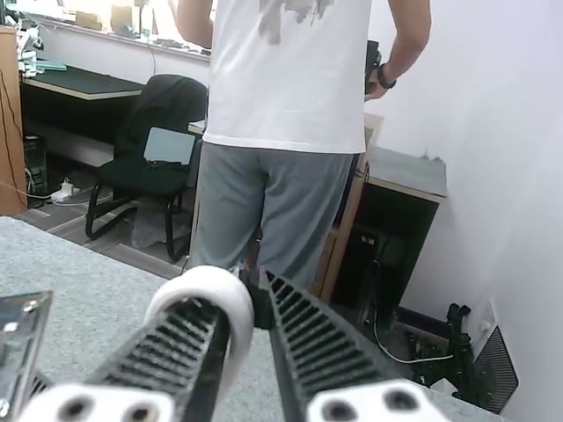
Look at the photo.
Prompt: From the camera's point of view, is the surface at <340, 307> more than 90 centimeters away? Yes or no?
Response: yes

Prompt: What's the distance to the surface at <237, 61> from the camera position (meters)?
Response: Roughly 0.779 meters from the viewpoint.

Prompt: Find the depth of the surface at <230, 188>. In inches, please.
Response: It's about 35.6 inches away.

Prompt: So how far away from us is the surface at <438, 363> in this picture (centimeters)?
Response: It's about 142.9 centimeters away.

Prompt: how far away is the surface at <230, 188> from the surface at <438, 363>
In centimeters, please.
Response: Close to 105.1 centimeters.

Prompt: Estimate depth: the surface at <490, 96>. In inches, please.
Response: It's roughly 55.4 inches from the lens.

